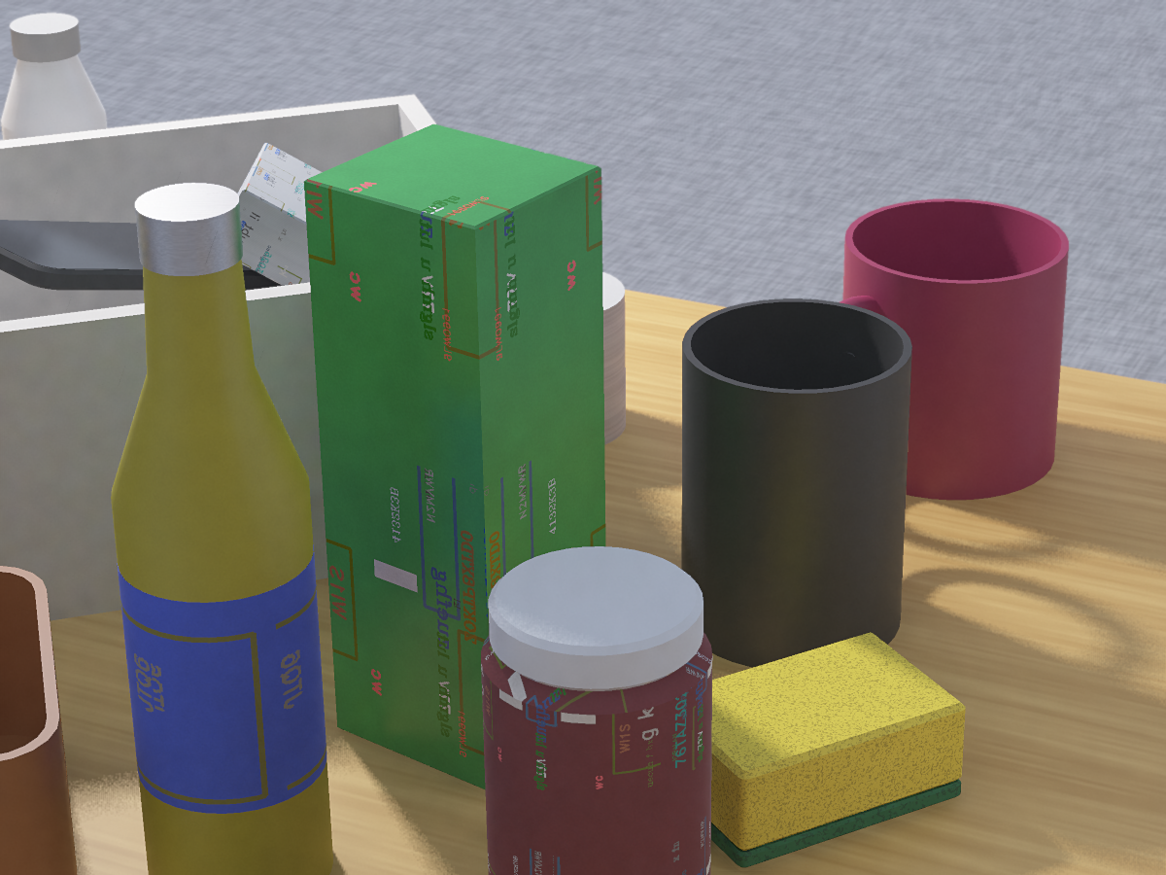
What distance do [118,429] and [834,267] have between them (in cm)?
218.5

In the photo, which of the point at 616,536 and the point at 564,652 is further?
the point at 616,536

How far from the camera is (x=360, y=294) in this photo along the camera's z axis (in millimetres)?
897

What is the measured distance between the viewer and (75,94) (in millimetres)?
1246

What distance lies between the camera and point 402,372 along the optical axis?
35.36 inches

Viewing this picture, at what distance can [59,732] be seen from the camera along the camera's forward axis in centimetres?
86.5

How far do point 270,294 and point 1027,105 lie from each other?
107.15 inches

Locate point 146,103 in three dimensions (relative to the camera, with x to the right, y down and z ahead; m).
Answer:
(-0.575, -0.439, 3.687)

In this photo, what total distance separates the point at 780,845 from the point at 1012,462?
0.28 m

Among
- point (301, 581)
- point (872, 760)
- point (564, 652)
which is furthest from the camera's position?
point (872, 760)

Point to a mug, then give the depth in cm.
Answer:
[795, 474], 98.0 cm

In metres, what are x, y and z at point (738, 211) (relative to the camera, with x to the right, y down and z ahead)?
(0.185, -0.267, 3.316)

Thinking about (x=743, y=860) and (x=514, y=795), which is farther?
(x=743, y=860)

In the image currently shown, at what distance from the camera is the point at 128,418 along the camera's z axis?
1.03 meters

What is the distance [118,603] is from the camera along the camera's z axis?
1.06 meters

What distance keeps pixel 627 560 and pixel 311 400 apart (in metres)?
0.24

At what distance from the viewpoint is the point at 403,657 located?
3.113 feet

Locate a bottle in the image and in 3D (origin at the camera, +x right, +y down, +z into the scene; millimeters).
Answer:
(217,571), at (-108, 40, 830)

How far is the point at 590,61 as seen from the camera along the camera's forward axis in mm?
3815
